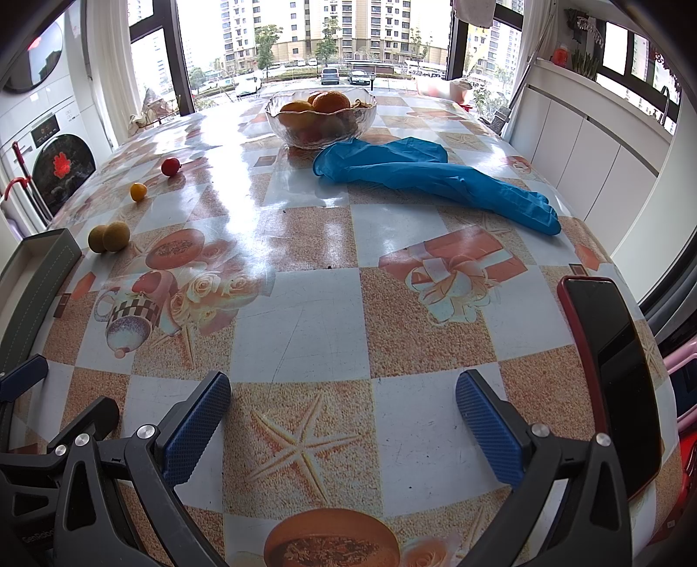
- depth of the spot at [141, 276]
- I'd say 153 millimetres.
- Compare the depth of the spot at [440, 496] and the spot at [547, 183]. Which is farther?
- the spot at [547, 183]
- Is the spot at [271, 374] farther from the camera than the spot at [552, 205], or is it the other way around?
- The spot at [552, 205], it's more distant.
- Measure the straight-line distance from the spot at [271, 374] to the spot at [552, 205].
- Just about 299 millimetres.
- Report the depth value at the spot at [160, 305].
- Somewhere near 138 millimetres.
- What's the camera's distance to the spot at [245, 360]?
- It's about 120 millimetres away.
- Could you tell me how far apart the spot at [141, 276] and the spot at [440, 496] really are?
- That's roughly 220 millimetres.
